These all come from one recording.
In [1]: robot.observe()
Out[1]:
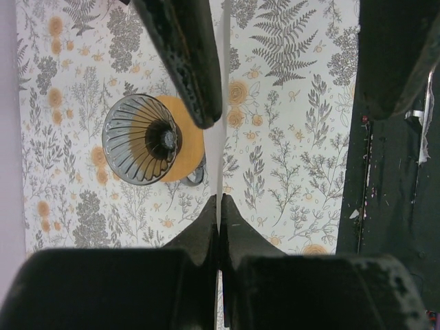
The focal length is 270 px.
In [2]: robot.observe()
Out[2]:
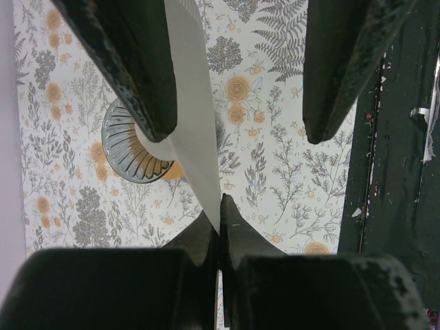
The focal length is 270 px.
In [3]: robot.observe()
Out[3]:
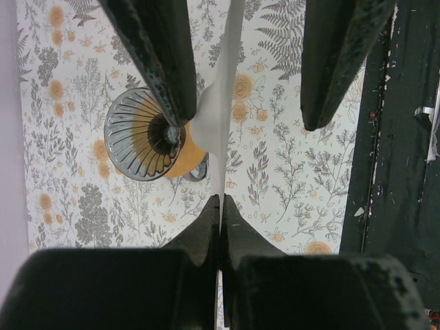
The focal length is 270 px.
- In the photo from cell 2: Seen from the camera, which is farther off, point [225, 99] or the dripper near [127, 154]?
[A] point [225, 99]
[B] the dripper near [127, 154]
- [A]
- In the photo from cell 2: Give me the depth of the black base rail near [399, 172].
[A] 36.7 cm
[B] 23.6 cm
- [A]
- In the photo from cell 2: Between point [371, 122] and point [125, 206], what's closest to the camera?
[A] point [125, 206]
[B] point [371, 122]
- [B]
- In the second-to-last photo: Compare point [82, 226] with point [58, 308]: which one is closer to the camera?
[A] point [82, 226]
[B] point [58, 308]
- [B]
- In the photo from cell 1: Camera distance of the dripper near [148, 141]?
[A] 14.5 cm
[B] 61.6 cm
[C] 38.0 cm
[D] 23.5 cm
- [C]
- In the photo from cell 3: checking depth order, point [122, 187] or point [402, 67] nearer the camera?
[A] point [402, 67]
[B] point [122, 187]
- [A]
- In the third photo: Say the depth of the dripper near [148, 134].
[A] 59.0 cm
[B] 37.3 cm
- [B]
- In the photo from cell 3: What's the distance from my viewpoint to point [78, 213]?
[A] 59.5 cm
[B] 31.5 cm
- [A]
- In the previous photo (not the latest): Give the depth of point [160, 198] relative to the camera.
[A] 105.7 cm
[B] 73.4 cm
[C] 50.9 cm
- [C]
